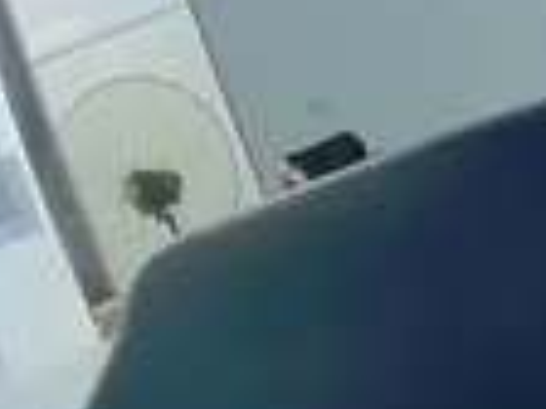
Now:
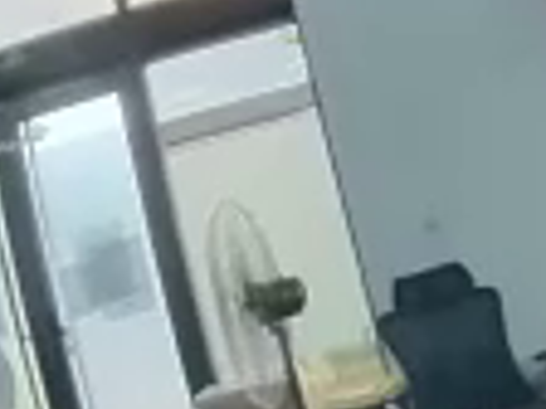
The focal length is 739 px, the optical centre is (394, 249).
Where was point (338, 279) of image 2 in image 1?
[225, 167]
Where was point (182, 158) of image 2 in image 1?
[51, 67]
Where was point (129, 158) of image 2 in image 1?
out of view
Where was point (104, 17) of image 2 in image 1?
out of view
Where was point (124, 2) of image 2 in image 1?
out of view
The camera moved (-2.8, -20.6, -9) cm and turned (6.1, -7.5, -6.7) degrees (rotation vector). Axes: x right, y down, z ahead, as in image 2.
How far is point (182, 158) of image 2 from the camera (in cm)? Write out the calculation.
Match in image 1: (51, 67)
Lens distortion: too large to triangulate
Depth ≈ 376.0 cm
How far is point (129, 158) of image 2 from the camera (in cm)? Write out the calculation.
Match in image 1: out of view, so can't triangulate
Depth ≈ 375.9 cm
